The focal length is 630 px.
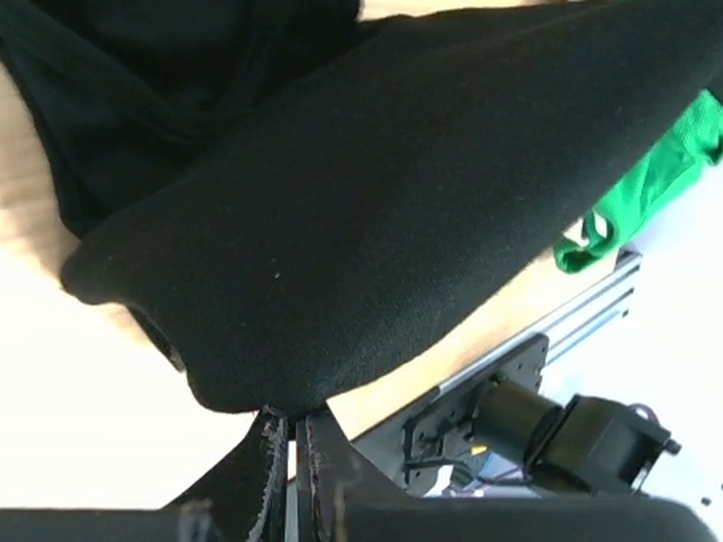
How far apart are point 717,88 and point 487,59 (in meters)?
0.07

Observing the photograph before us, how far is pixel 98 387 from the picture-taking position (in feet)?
0.91

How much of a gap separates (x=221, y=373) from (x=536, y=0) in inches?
15.11

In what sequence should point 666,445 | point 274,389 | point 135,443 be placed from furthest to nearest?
point 666,445 > point 135,443 > point 274,389

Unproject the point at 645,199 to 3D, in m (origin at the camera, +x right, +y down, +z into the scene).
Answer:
(0.232, -0.058, 0.539)

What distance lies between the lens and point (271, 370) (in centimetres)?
13.7

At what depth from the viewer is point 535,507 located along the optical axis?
3.4 cm

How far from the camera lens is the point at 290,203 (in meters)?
0.17

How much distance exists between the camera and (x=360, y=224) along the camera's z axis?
6.10 inches

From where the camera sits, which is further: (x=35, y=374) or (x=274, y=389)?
(x=35, y=374)

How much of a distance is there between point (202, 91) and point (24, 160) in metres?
0.08

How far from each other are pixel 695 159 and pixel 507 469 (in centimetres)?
30.2

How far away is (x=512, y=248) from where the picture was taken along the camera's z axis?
0.15m

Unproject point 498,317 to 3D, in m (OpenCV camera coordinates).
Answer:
(0.116, 0.041, 0.548)

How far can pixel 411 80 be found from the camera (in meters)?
0.19

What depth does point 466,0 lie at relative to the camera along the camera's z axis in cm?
38.1

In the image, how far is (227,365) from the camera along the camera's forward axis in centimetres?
14.1

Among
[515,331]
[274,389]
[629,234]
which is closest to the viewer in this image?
[274,389]

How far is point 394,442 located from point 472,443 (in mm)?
103

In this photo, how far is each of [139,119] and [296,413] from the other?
171 mm

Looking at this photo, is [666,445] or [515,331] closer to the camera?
[666,445]

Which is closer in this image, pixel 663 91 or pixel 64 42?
pixel 663 91

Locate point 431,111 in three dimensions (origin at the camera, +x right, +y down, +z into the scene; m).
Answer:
(0.018, -0.043, 0.175)
